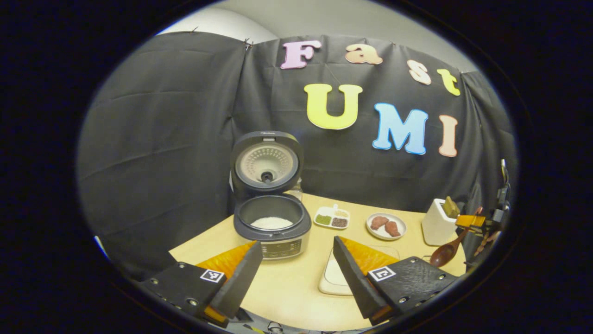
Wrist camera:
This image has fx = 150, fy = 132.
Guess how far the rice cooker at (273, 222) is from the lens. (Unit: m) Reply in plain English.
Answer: From where the picture was taken, the rice cooker at (273, 222) is about 0.550 metres away.
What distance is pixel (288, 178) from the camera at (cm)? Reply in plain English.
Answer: Seen from the camera, pixel (288, 178) lies at a depth of 56.3 centimetres.
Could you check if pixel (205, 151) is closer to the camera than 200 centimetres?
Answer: Yep.
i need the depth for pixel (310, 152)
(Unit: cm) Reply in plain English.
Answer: Looking through the camera, pixel (310, 152) is about 92.0 centimetres away.
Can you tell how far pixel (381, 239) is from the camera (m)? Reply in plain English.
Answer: From where the picture was taken, pixel (381, 239) is about 0.520 metres away.
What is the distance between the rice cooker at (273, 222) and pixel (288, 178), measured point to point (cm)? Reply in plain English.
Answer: The real-world distance between the rice cooker at (273, 222) and pixel (288, 178) is approximately 20.7 centimetres.
